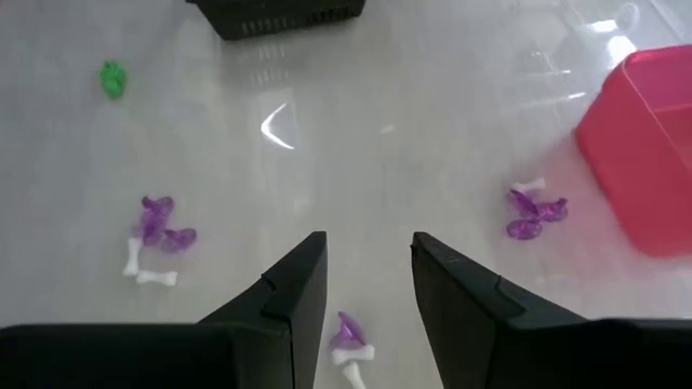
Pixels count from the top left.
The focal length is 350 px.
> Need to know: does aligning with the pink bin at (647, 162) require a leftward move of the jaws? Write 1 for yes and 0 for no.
0
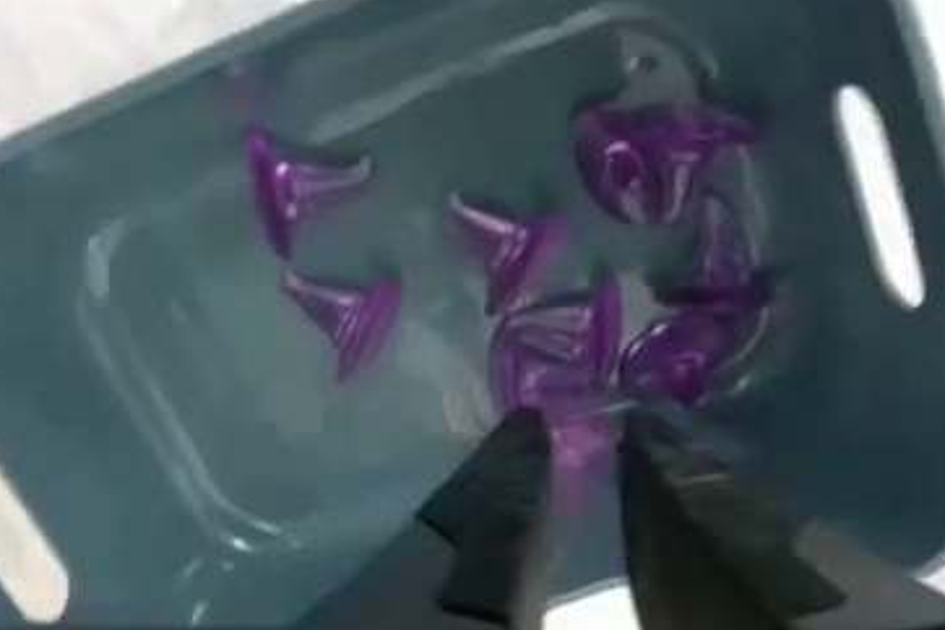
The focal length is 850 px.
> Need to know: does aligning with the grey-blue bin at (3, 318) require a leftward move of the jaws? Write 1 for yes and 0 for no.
1
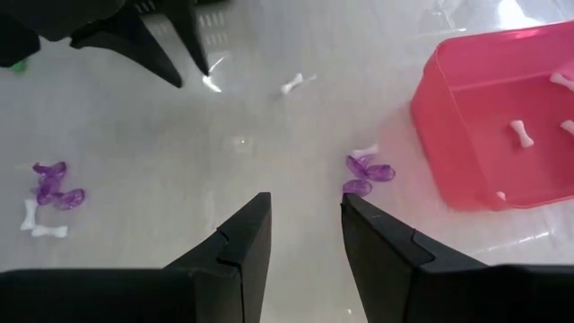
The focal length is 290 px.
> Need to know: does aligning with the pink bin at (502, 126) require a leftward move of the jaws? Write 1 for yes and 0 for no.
0
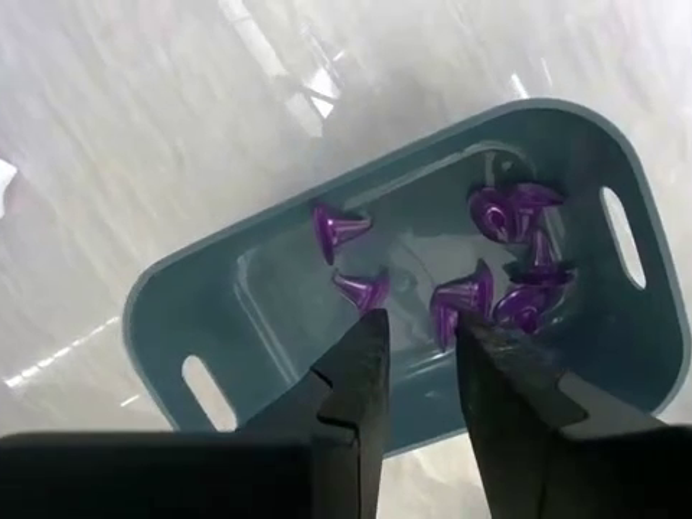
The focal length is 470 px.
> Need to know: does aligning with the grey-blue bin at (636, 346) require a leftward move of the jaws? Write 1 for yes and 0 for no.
0
